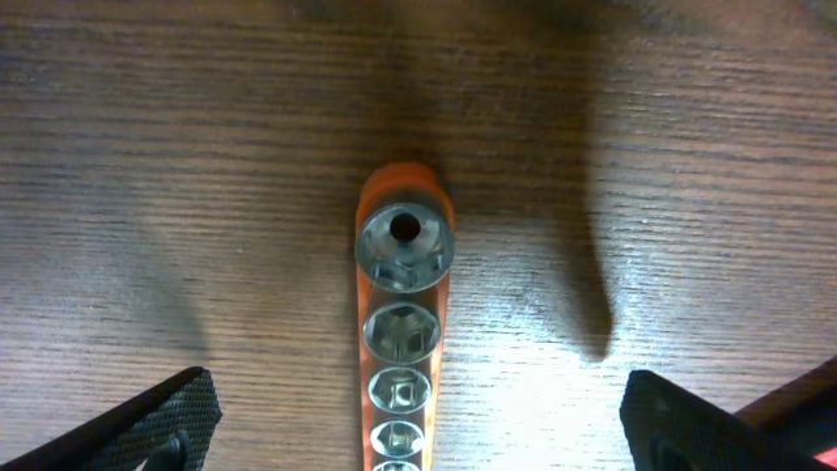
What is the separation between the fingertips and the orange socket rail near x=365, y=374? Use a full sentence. The Euclidean distance from the gripper fingertips to the orange socket rail near x=365, y=374 is 14 millimetres.
